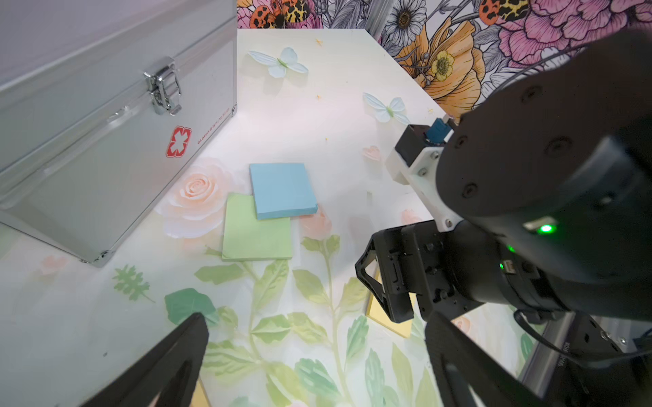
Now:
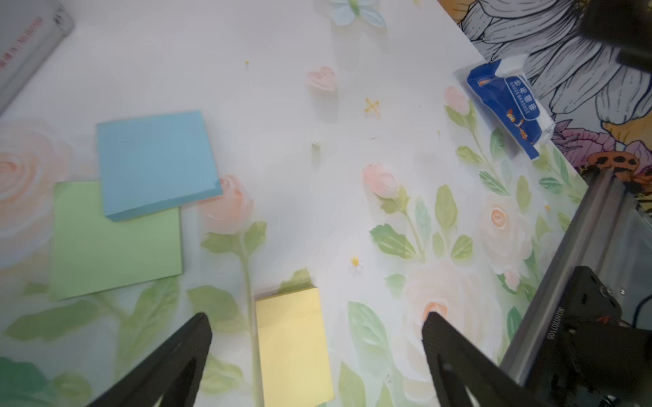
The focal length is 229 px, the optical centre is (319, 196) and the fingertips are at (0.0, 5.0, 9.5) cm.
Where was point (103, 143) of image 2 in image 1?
[254, 174]
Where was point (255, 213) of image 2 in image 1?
[333, 229]
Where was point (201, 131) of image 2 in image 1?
[305, 174]
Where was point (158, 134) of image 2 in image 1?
[283, 173]
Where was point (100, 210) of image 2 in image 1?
[252, 210]
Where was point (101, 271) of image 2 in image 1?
[246, 248]
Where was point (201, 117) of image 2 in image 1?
[304, 166]
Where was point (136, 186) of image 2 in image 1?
[273, 199]
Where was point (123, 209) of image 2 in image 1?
[266, 211]
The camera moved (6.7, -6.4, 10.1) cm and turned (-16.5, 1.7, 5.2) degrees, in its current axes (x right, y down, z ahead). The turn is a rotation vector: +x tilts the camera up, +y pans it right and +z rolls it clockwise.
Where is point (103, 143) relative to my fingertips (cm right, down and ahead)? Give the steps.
Same point in image 1: (254, 174)
Lens distortion: small
Without the rotation = (254, 174) rotated by (16.5, -1.7, -5.2) degrees = (237, 110)
Parallax in x = 237 - 103 = 134 px
Pixels from centre = 237 - 319 = -82 px
Depth = (focal length * move right - pixels from centre * move ahead) / parallax = (229 * 6.7 - (-82) * 10.1) / 134 = (1534.3 - (-828.2)) / 134 = 2362.5 / 134 = 17.6 cm
Right of the camera: about -16.6 cm
Down from the camera: about -3.8 cm
Offset = (right, down, depth) - fingertips = (-16.6, -3.8, 17.6) - (0.0, 5.0, 9.5) = (-16.6, -8.8, 8.1) cm
Is that point where the fingertips would close? no
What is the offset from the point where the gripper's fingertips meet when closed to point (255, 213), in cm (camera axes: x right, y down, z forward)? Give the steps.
Same point in image 1: (333, 229)
Lens distortion: small
Without the rotation = (333, 229) rotated by (16.5, -1.7, -5.2) degrees = (326, 162)
Parallax in x = 326 - 255 = 71 px
Pixels from centre = 326 - 319 = 7 px
Depth = (focal length * move right - pixels from centre * move ahead) / parallax = (229 * 6.7 - 7 * 10.1) / 71 = (1534.3 - 70.7) / 71 = 1463.6 / 71 = 20.6 cm
Right of the camera = (x - centre x) * depth / focal length = (255 - 319) * 20.6 / 229 = -5.8 cm
Down from the camera = (y - centre y) * depth / focal length = (213 - 196) * 20.6 / 229 = 1.5 cm
Offset = (right, down, depth) - fingertips = (-5.8, 1.5, 20.6) - (0.0, 5.0, 9.5) = (-5.8, -3.5, 11.1) cm
Is that point where the fingertips would close? no
